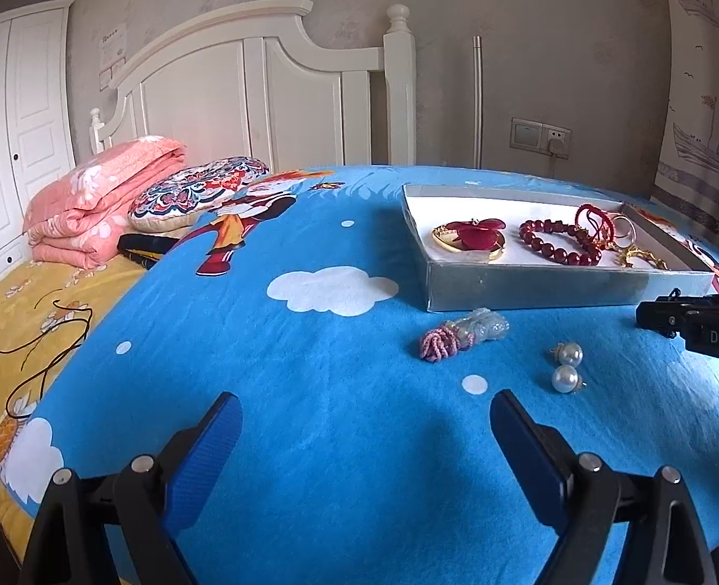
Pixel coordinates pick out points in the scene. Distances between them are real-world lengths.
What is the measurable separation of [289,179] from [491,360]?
0.417m

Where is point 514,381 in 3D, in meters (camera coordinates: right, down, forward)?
(0.076, 0.043, 0.144)

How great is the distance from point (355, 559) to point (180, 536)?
6.8cm

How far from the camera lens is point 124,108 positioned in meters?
0.998

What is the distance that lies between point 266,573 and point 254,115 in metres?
1.089

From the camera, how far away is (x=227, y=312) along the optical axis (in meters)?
0.205

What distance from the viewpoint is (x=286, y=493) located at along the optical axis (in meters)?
0.106

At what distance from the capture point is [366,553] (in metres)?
0.085

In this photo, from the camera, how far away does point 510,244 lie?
0.863 feet

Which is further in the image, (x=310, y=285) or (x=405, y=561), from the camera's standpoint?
(x=310, y=285)

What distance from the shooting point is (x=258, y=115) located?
890 mm

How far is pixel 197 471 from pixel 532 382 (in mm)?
148

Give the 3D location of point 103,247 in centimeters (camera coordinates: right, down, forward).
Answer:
(-73.1, -13.7, 72.2)

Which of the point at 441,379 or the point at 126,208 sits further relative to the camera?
the point at 126,208

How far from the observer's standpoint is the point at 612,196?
46.3 centimetres

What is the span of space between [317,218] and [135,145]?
952mm

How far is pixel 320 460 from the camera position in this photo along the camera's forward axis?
11.8cm

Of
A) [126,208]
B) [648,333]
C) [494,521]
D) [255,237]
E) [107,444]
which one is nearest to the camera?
[494,521]

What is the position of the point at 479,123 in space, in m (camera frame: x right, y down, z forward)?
(0.294, -0.424, 0.701)

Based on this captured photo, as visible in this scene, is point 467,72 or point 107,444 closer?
point 107,444

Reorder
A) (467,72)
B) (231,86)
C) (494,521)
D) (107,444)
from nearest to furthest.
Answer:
(494,521) → (107,444) → (467,72) → (231,86)

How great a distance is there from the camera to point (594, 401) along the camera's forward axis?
4.93 inches

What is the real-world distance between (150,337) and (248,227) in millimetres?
177
